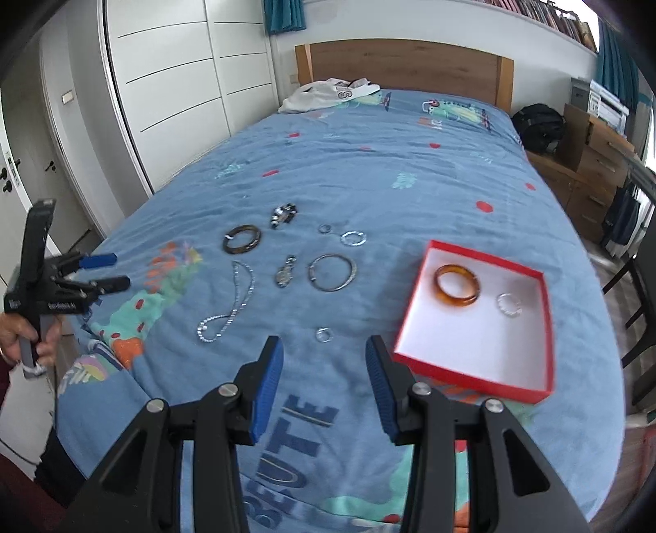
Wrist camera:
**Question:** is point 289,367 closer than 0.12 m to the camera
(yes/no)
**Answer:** No.

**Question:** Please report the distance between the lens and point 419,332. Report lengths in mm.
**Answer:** 298 mm.

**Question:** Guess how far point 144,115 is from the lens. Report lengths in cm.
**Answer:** 83.3 cm.

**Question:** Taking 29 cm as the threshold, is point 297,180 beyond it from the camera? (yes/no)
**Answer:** Yes.

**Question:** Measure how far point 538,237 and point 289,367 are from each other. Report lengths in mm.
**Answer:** 538 mm.

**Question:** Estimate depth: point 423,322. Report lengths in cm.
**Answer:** 30.7 cm.

